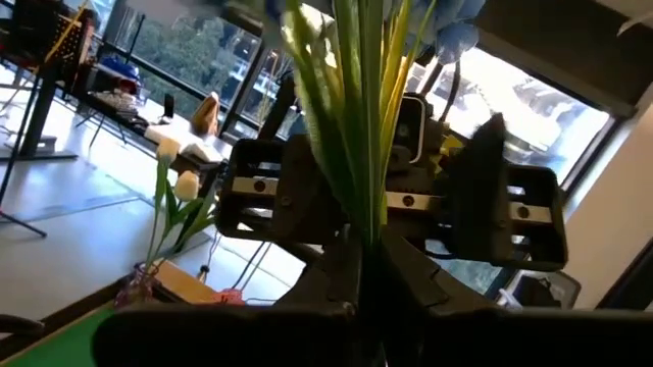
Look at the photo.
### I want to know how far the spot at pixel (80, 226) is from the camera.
I'd estimate 1.96 metres.

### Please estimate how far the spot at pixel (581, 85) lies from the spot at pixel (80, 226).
I'd say 4.05 metres.

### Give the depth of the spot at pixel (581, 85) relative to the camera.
2.93 metres, roughly.

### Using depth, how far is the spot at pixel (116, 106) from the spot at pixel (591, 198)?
Around 3.70 metres.

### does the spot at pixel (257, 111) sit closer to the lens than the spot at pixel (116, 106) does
No

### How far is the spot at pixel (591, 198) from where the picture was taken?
Around 2.88 metres.

